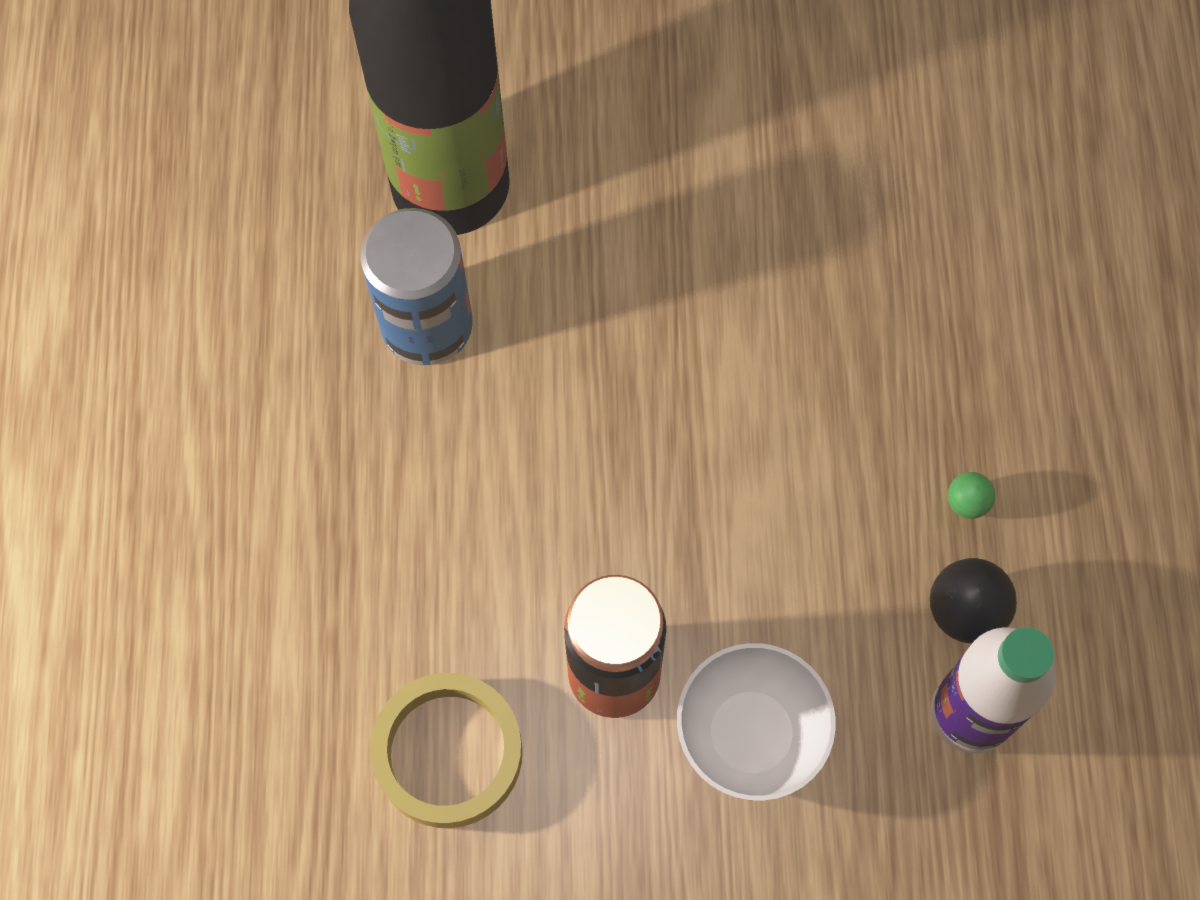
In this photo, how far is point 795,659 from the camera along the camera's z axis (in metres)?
1.183

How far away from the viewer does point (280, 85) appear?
137.7cm

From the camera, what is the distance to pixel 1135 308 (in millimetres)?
1312

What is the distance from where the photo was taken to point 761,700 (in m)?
1.213

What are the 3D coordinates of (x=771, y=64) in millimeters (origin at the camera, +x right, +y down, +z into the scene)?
(130, -292, 1381)

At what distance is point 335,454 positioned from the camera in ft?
4.189

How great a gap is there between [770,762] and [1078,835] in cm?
20.5

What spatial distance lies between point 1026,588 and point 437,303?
0.443 meters

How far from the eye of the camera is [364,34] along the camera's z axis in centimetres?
111.6

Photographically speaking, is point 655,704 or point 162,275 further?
point 162,275

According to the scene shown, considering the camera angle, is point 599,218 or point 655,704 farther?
point 599,218

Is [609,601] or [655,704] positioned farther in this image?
[655,704]

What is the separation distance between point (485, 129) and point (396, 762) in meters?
0.425

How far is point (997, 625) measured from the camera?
46.80 inches

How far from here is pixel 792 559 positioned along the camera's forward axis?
4.102 feet

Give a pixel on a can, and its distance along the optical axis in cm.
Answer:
(417, 285), 118.6 cm

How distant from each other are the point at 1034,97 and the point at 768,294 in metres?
0.261

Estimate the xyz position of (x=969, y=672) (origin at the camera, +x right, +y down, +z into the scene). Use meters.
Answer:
(0.222, 0.134, 1.097)
